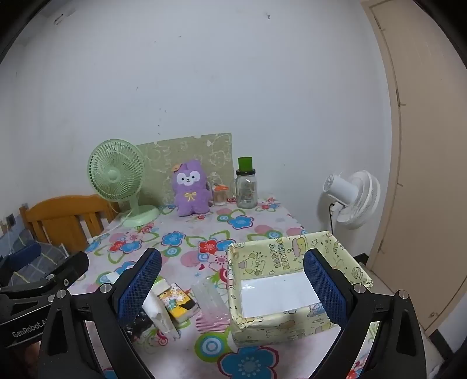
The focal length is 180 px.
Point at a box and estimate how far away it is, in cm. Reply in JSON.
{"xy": [273, 262], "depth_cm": 31.4}
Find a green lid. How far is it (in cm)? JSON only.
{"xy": [245, 162], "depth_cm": 62.9}
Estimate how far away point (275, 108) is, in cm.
69.7
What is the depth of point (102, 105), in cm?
57.1
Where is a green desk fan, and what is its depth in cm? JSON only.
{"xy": [116, 163], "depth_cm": 47.7}
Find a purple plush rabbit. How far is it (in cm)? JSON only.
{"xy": [193, 196], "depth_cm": 64.5}
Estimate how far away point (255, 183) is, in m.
0.661
